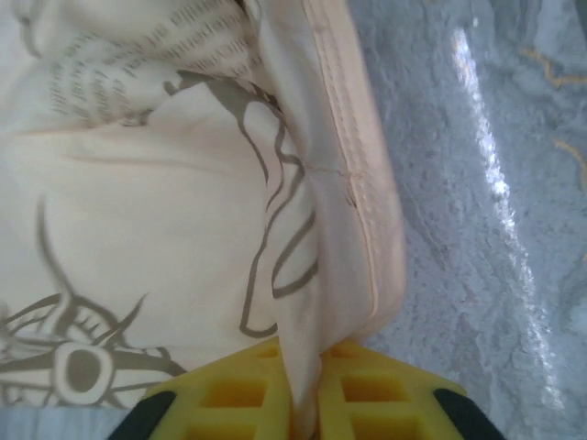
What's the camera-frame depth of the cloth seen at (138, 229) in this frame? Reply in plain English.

113 millimeters.

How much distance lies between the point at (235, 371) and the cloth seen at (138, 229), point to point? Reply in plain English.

My estimate is 62 millimeters.

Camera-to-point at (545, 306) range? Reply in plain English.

Somewhere near 101 millimeters.

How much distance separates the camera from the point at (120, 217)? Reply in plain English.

113 millimeters, roughly.

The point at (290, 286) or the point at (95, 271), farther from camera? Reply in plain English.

The point at (95, 271) is the farther one.

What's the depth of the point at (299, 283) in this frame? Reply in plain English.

Maybe 73 millimeters.

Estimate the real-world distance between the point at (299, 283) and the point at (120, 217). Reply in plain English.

My estimate is 71 millimeters.

